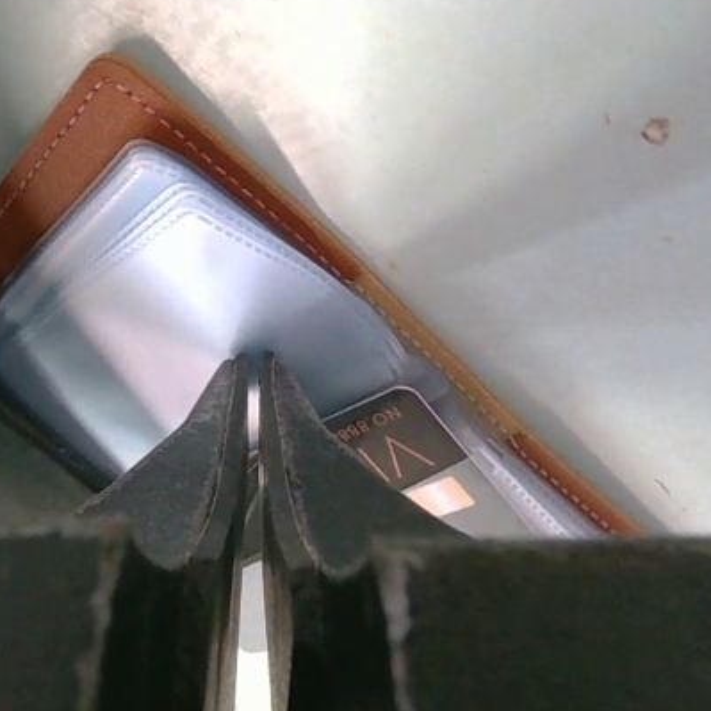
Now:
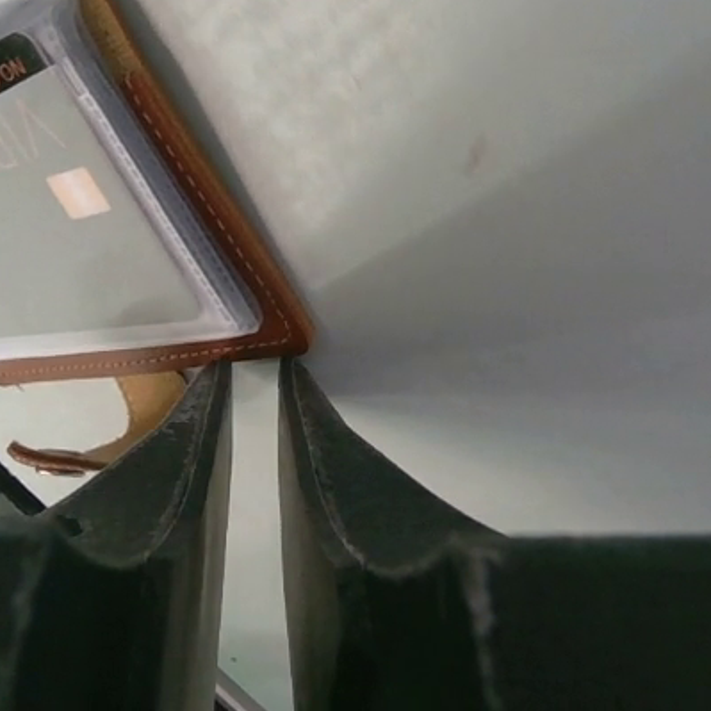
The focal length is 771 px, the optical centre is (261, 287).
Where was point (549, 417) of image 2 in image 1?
out of view
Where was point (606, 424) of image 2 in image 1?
out of view
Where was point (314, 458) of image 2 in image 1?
on the gripper
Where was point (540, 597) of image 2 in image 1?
on the gripper
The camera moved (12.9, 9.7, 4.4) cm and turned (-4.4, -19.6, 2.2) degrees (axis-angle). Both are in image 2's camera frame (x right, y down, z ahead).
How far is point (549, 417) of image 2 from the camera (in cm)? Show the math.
In image 1: out of view, so can't triangulate
Estimated depth ≈ 12.4 cm
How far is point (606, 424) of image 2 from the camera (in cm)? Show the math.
In image 1: out of view, so can't triangulate
Estimated depth ≈ 11.9 cm
